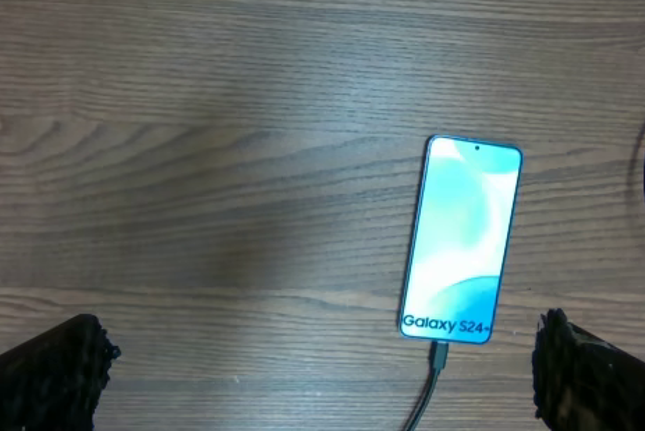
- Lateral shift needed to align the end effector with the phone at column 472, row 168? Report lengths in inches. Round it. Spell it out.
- Right four inches
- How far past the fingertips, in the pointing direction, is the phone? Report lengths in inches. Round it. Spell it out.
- Ten inches
